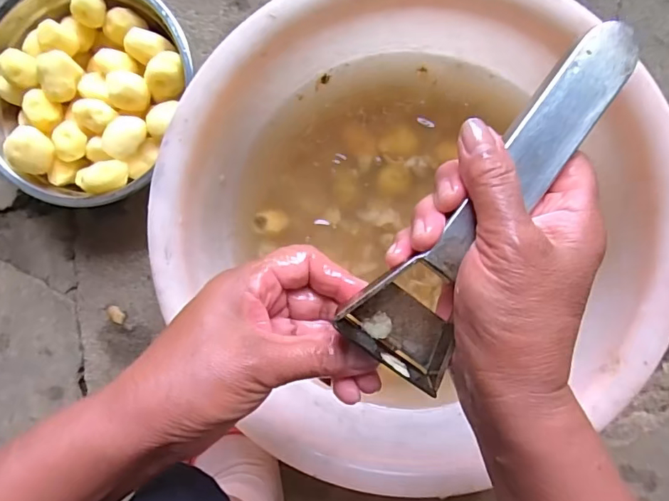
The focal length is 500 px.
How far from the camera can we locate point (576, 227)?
0.717 ft

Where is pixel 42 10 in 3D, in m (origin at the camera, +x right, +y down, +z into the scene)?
(-0.259, -0.213, 0.441)

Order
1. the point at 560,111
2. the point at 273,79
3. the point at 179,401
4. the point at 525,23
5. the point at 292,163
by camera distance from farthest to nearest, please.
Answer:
1. the point at 292,163
2. the point at 273,79
3. the point at 525,23
4. the point at 560,111
5. the point at 179,401

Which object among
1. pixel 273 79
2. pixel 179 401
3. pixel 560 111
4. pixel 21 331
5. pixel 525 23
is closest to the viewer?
pixel 179 401

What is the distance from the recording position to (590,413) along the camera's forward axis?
0.341 meters

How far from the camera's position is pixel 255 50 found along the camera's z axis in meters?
0.353

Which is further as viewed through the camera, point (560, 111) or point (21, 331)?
point (21, 331)

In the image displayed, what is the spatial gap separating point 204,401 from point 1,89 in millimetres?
383

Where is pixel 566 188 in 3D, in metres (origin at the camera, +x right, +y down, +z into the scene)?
(0.111, -0.029, 0.238)

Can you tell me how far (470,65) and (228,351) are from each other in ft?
1.037

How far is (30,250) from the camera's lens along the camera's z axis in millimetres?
502

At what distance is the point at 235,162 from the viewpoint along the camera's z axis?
418 millimetres

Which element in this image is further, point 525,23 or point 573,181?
point 525,23

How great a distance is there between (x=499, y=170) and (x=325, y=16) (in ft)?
0.672

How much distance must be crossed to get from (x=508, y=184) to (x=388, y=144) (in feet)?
0.734

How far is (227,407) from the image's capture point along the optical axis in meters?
0.219

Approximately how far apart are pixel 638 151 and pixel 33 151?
46.6cm

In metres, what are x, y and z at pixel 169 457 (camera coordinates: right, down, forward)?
(-0.078, 0.097, 0.235)

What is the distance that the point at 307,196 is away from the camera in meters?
0.449

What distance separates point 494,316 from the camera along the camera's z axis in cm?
20.6

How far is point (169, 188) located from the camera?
35.7 centimetres

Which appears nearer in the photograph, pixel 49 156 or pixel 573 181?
pixel 573 181

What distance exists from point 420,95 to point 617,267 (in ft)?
0.670
